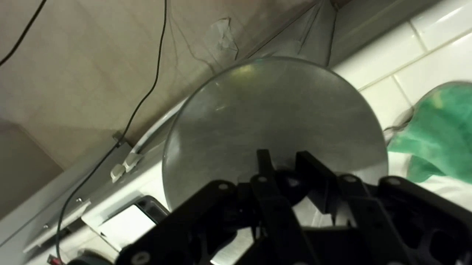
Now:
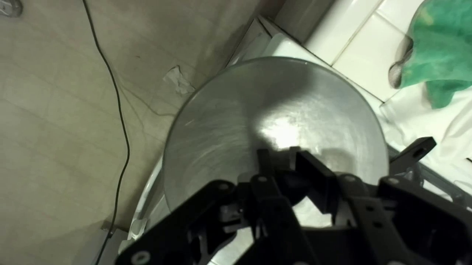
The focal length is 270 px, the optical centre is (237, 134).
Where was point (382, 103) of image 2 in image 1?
hidden
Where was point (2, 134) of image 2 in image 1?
[55, 19]
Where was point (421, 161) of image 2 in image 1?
hidden
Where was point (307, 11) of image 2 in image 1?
[350, 33]
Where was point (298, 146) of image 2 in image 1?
moved
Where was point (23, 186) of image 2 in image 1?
[59, 72]
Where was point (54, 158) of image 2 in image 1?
[92, 59]
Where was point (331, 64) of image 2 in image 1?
hidden
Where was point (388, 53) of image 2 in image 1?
[389, 115]
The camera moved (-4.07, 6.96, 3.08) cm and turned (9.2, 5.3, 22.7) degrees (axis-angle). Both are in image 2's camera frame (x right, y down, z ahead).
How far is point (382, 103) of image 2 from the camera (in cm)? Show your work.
Same point in image 1: hidden, so can't triangulate
Depth ≈ 38.8 cm
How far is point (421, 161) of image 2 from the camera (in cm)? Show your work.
Same point in image 1: hidden, so can't triangulate
Depth ≈ 42.9 cm
